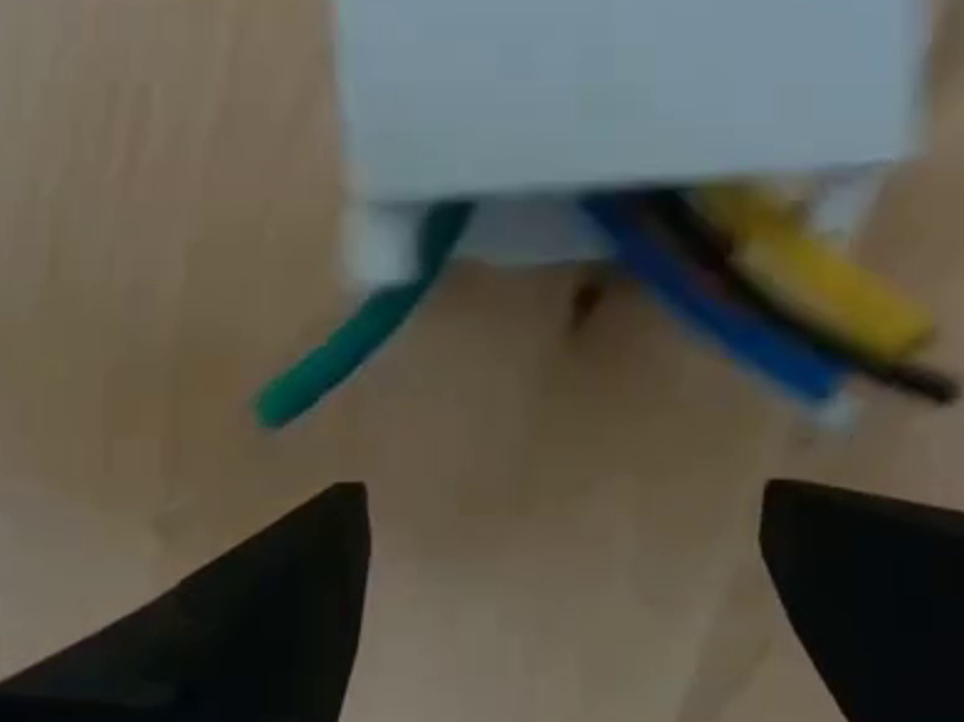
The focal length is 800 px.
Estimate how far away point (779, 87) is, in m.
0.081
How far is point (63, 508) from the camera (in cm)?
11.7
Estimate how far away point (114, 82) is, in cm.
11.0
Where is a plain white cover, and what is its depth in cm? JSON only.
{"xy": [577, 55], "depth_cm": 8.1}
